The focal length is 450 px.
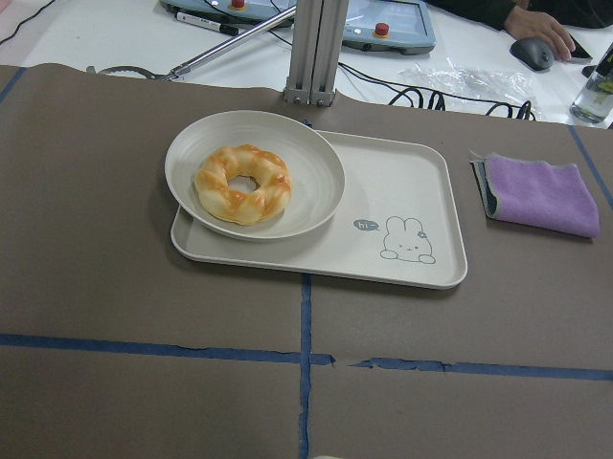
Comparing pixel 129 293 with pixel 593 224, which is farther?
pixel 593 224

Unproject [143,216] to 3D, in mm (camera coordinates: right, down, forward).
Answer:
(-173, -17, 472)

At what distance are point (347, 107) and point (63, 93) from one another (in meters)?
0.384

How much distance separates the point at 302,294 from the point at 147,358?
149 millimetres

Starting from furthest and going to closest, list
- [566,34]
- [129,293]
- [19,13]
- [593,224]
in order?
[566,34], [19,13], [593,224], [129,293]

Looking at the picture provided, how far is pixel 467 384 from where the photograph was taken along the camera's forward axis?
39.5 centimetres

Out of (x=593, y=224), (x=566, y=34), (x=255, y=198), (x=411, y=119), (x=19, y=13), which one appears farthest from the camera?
(x=566, y=34)

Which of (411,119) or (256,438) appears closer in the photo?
(256,438)

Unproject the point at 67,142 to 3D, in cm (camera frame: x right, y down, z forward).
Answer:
(-28.5, -10.8, 53.1)

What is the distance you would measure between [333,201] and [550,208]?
0.850ft

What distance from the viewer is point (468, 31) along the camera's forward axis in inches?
42.87

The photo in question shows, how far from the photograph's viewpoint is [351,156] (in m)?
0.572

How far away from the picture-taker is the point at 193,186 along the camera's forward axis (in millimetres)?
481

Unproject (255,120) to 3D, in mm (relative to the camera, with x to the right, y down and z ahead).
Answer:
(-64, -139, 553)

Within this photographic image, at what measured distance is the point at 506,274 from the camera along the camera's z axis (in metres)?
0.481

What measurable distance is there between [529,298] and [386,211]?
17.6cm

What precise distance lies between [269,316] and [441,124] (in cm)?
39.9

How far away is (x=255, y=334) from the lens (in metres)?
0.401

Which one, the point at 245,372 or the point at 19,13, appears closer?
the point at 245,372

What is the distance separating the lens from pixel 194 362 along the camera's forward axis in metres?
0.378

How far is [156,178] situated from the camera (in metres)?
0.510

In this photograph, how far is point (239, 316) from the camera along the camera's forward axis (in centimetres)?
41.1

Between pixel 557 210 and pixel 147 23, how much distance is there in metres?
0.864
